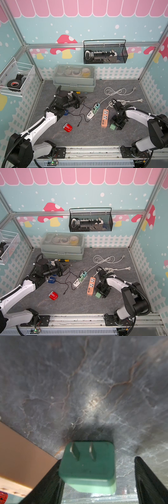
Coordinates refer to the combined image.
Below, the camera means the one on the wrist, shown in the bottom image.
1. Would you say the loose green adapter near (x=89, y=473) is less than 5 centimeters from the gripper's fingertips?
yep
